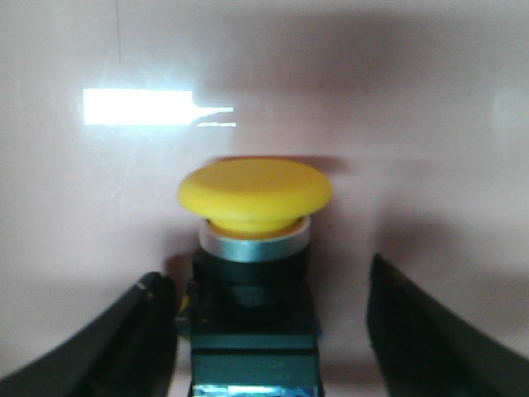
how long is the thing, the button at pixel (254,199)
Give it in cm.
About 3.8cm.
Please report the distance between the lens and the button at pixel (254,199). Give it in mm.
About 91mm.
